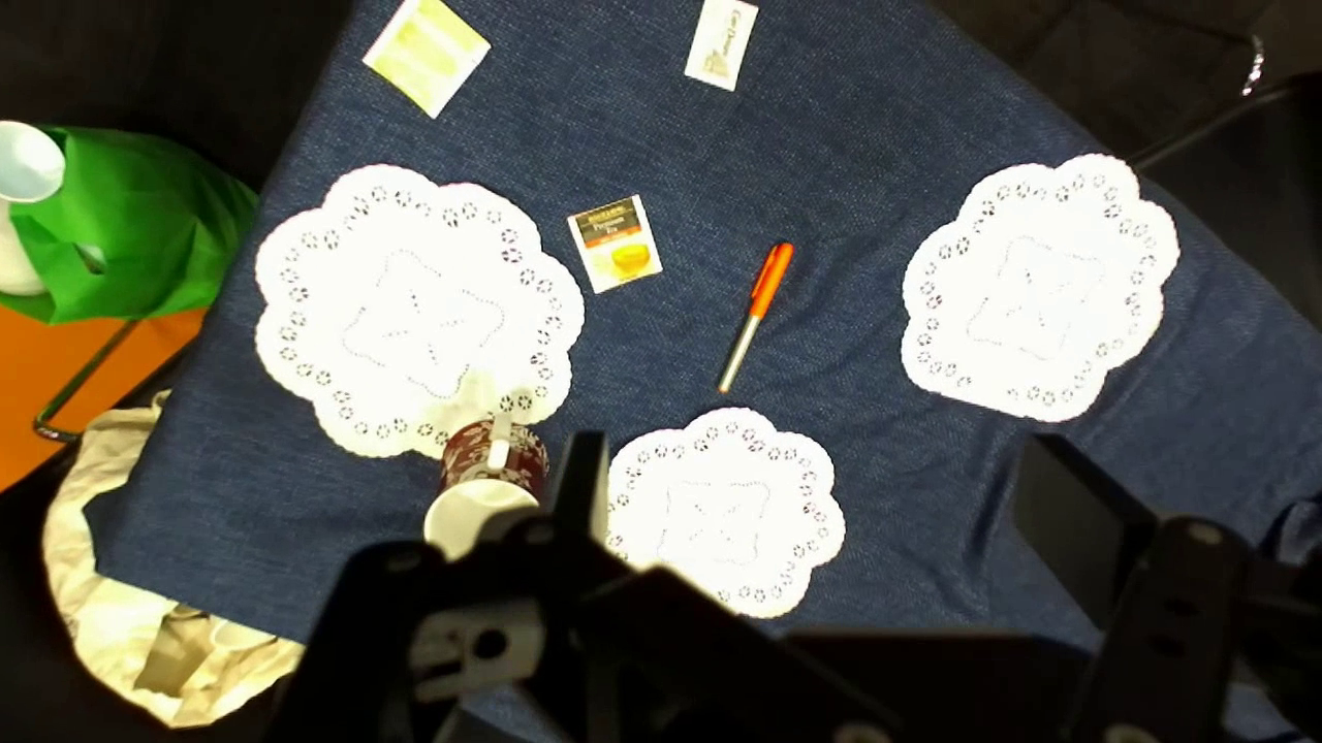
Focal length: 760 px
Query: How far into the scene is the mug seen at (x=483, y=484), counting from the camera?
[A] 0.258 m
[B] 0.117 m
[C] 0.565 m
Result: C
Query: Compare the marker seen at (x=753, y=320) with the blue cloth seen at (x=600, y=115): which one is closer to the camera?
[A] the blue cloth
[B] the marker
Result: A
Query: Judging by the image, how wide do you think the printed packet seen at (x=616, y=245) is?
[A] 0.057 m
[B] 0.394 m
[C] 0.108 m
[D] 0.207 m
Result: A
